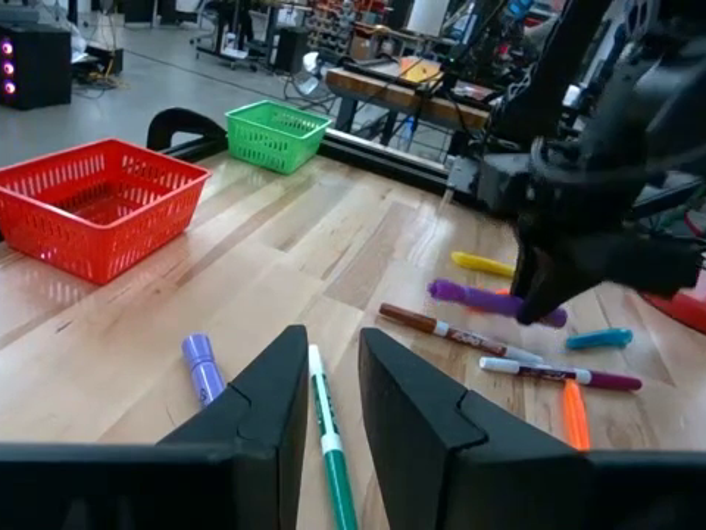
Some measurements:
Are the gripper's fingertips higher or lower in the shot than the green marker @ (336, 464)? higher
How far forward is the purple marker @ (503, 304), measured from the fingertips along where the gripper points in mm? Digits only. 272
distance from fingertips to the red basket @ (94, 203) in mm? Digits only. 402
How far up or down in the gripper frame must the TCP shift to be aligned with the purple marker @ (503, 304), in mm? down 109
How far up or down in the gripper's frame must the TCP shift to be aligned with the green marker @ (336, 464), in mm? down 125
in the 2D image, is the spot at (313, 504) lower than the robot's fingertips yes
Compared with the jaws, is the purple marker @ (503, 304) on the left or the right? right
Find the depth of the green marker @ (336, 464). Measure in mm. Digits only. 249
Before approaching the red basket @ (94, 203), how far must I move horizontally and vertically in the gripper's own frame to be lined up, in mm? left 204, then down 39
